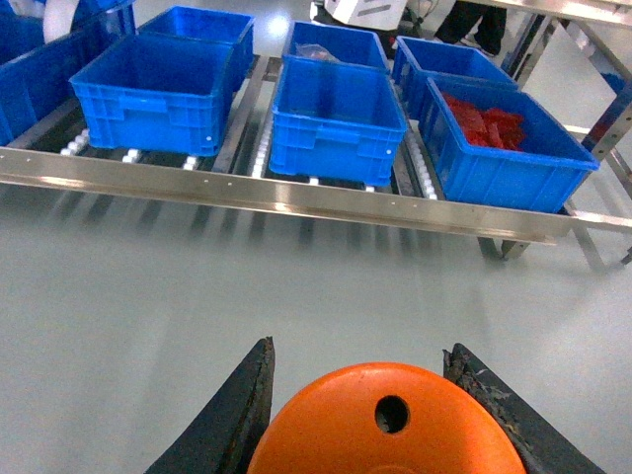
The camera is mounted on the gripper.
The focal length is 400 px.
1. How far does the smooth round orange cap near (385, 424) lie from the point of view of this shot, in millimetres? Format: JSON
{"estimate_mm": 68}
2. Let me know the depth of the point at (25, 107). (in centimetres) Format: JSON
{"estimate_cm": 97.6}
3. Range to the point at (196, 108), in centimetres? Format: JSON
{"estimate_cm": 94.4}
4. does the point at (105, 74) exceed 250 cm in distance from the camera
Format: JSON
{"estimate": false}
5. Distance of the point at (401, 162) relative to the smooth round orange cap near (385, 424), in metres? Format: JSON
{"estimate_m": 1.131}
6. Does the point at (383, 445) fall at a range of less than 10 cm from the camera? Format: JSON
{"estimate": true}
